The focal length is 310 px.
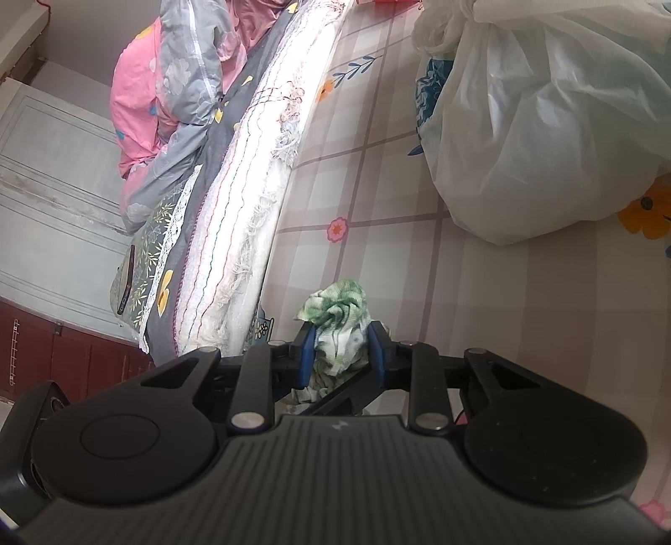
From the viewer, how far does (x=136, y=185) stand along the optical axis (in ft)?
2.938

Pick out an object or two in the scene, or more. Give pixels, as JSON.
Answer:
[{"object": "wardrobe", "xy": [50, 176]}]

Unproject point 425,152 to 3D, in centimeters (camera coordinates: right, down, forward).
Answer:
(5.8, -7.1, 20.2)

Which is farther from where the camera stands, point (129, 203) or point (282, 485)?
point (129, 203)

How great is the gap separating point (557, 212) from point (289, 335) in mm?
207

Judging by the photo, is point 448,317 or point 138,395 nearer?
point 138,395

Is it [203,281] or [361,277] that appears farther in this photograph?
[203,281]

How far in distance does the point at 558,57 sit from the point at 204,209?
32.1cm

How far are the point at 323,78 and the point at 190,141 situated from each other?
2.040 ft

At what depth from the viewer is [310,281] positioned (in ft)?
0.820

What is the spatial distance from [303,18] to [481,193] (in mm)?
446

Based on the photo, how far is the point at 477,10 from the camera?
0.289 ft

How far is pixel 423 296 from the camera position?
0.177m

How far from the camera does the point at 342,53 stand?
34.6cm

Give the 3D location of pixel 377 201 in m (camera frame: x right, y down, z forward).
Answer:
(0.026, -0.041, 0.228)

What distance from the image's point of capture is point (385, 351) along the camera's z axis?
102mm

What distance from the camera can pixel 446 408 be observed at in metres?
0.060

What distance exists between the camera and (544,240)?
13.3 cm
